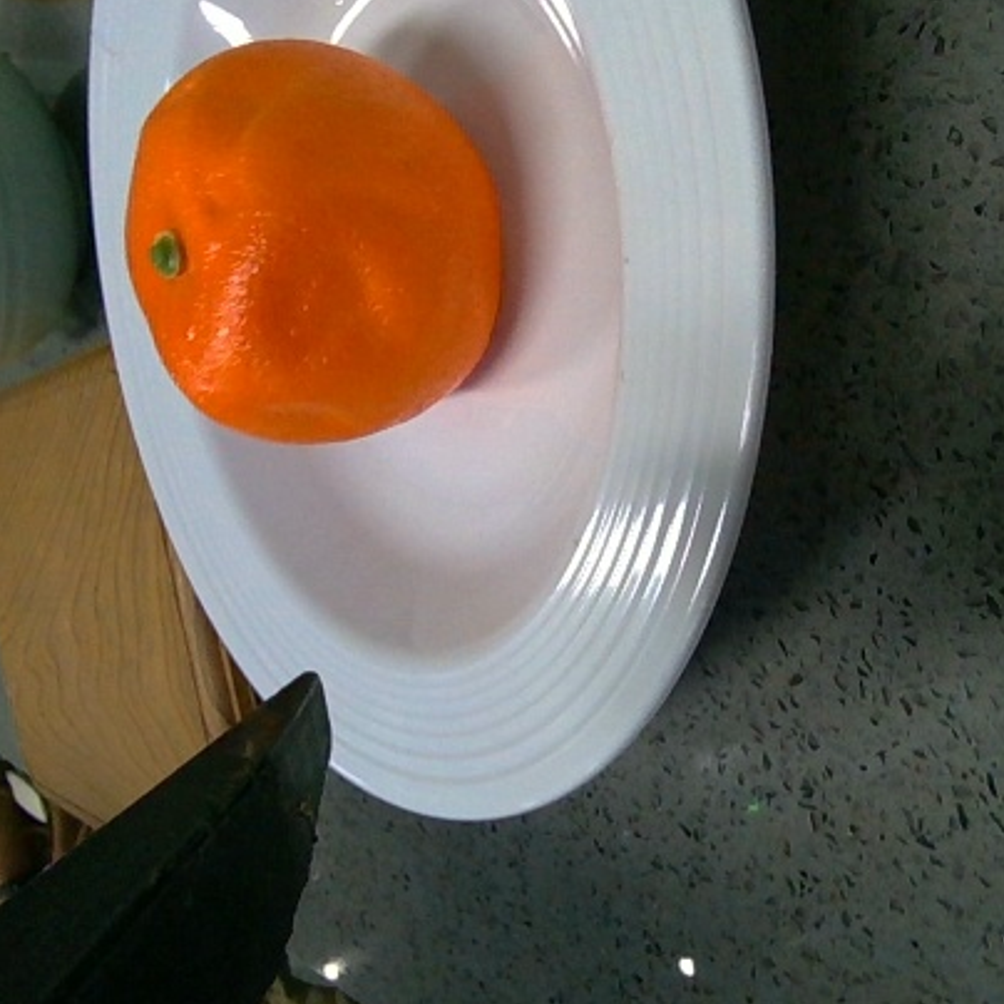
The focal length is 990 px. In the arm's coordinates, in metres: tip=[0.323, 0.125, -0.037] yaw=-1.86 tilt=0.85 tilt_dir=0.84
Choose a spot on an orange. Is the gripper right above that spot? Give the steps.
Orange: pixel (314, 207)
Going straight down, the gripper lands at: (999, 578)
Offset right in the image ≈ -0.091 m
Offset up in the image ≈ 0.052 m
Image right, in the arm's axes = (cos(yaw), sin(yaw)) = (cos(-1.86), sin(-1.86)) = (-0.285, -0.958)
Image up, in the arm's axes = (-sin(yaw), cos(yaw)) = (0.958, -0.285)
Move = offset right * image right + offset up * image up = -0.091 * (-0.285, -0.958) + 0.052 * (0.958, -0.285) = (0.076, 0.072) m
Target = tip + move = (0.323, 0.125) + (0.076, 0.072) = (0.399, 0.197) m
Distance to move = sqrt(0.076^2 + 0.072^2) = 0.105 m
Lined up (within 0.02 m)? 0.105 >= 0.02, so no
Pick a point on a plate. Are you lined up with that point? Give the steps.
Plate: pixel (495, 572)
Going straight down, the gripper lands at: (999, 578)
Offset right in the image ≈ -0.094 m
Offset up in the image ≈ -0.017 m
Image right, in the arm's axes = (cos(yaw), sin(yaw)) = (cos(-1.86), sin(-1.86)) = (-0.285, -0.958)
Image up, in the arm's axes = (-sin(yaw), cos(yaw)) = (0.958, -0.285)
Move = offset right * image right + offset up * image up = -0.094 * (-0.285, -0.958) + (-0.017) * (0.958, -0.285) = (0.011, 0.095) m
Target = tip + move = (0.323, 0.125) + (0.011, 0.095) = (0.334, 0.220) m
Distance to move = sqrt(0.011^2 + 0.095^2) = 0.096 m
Lined up (within 0.02 m)? 0.096 >= 0.02, so no
